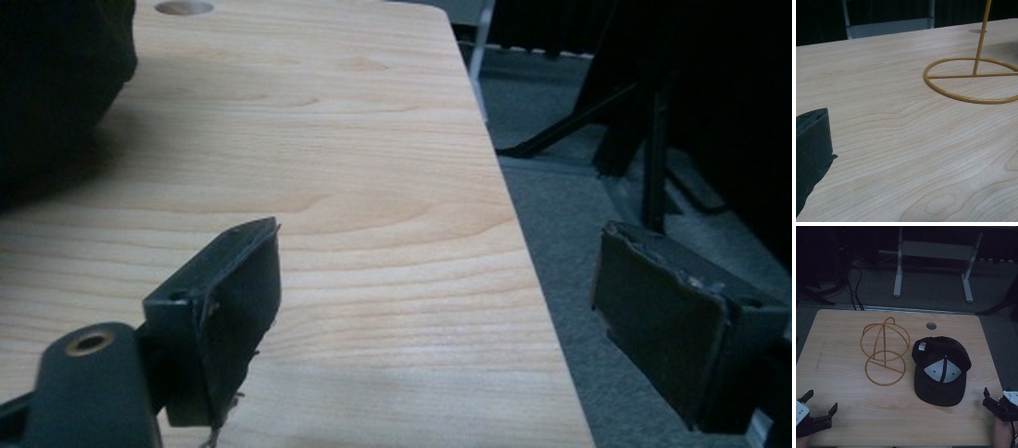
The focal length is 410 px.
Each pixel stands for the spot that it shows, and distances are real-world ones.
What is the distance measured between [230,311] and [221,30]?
34.3cm

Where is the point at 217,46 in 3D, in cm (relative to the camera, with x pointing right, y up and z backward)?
(-13.8, 13.7, -31.3)

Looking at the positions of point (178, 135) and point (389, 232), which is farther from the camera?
point (178, 135)

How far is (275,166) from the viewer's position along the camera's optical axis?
20.6 cm

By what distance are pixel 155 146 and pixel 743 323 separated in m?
0.24

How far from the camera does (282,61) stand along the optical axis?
0.30 m

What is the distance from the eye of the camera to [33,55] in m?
0.14

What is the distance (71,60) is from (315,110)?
0.414ft

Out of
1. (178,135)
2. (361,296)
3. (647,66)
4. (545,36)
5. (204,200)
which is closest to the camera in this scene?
(361,296)

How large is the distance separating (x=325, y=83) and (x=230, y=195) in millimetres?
132

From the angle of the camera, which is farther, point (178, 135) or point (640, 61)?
point (640, 61)

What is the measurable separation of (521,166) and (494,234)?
121.8 centimetres

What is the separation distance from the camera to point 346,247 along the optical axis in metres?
0.17

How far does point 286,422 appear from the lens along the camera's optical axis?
0.12 m

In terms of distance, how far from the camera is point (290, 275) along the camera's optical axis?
15.6 centimetres

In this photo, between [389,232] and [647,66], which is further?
[647,66]

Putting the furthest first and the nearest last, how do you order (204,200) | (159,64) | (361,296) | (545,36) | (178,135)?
(545,36), (159,64), (178,135), (204,200), (361,296)

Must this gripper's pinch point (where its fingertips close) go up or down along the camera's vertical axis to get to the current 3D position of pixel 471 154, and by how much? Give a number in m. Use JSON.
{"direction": "up", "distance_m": 0.046}

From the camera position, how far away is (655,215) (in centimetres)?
107.8

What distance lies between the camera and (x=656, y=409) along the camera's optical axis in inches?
29.95

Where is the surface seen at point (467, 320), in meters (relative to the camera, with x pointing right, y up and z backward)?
(0.027, -0.035, -0.149)

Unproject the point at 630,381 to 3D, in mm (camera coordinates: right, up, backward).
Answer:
(466, -314, -798)

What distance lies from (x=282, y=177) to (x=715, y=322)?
0.18m

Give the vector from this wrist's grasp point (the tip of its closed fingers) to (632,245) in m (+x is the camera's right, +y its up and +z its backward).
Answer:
(0.039, 0.002, 0.030)

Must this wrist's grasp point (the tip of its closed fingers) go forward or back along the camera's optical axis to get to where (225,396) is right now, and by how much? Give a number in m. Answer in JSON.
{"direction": "back", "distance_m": 0.041}

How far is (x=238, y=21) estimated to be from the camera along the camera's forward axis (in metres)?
0.36

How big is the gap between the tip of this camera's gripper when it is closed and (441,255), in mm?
61
